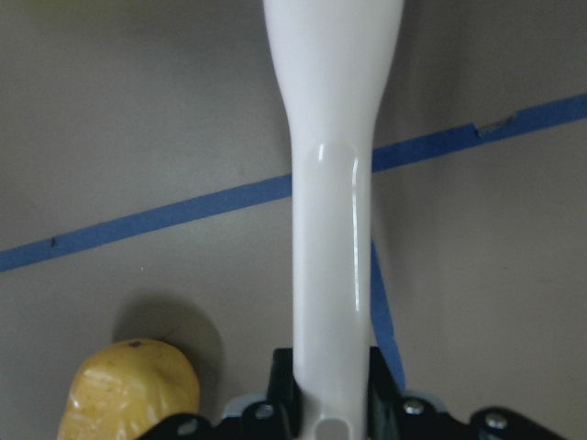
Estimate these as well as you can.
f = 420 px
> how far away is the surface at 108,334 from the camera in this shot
21.5 centimeters
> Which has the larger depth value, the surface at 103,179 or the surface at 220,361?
the surface at 220,361
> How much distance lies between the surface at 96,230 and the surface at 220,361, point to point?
9.1 centimeters
